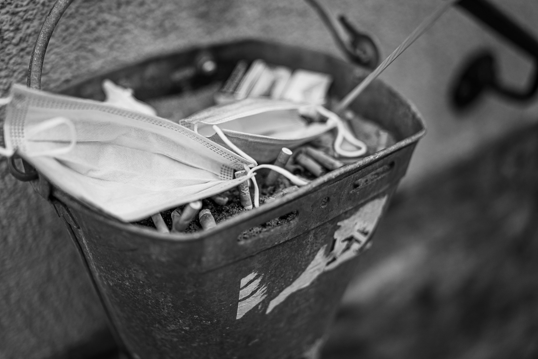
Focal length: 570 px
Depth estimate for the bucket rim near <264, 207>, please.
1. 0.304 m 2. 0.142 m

1.

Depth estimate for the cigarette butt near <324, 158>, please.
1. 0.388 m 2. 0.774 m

1.

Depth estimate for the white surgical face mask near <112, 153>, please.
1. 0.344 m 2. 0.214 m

1.

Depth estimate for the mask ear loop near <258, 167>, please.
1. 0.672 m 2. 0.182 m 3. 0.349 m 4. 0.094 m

3.

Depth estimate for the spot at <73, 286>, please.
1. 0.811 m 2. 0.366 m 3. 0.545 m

3.

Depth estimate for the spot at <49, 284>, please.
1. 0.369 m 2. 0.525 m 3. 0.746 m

2.

